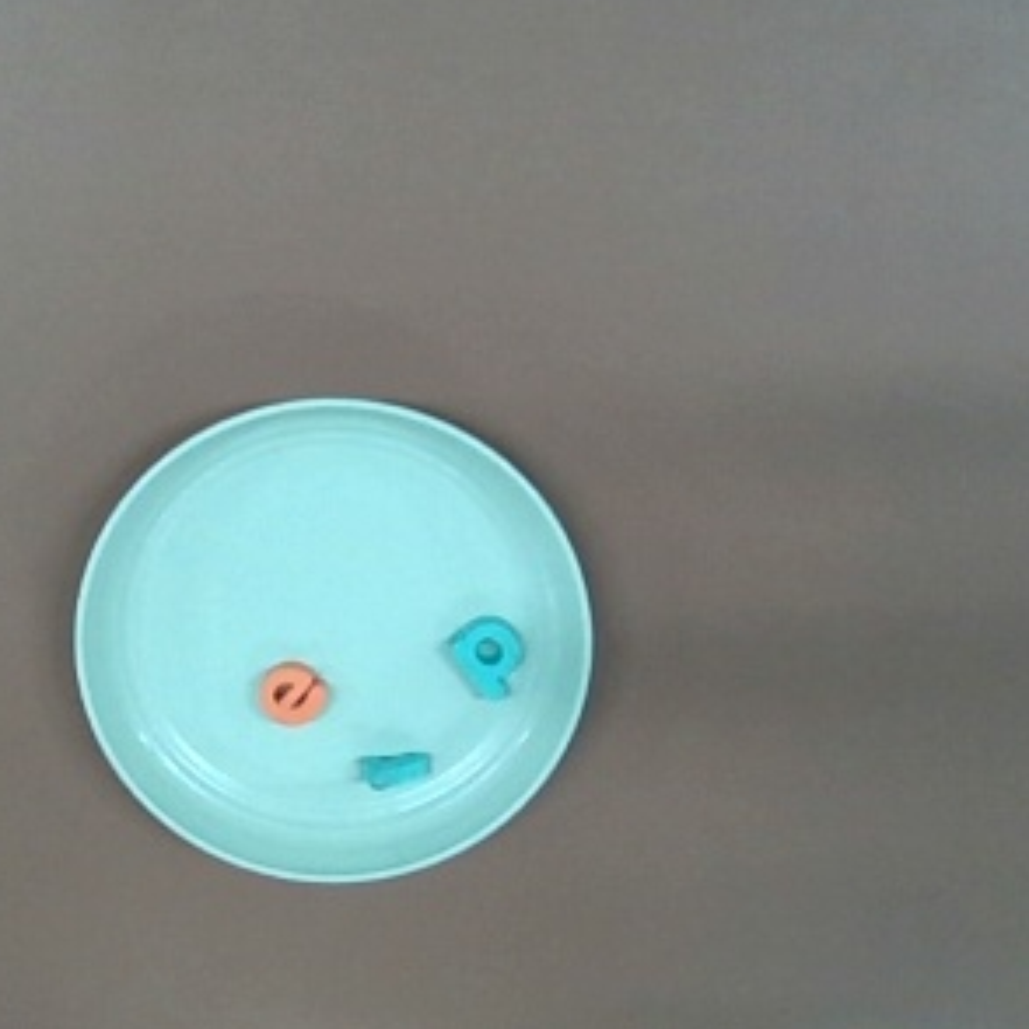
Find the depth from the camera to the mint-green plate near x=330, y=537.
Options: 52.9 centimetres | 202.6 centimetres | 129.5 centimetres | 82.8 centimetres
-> 52.9 centimetres
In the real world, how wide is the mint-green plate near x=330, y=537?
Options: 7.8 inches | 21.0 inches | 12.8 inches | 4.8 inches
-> 7.8 inches
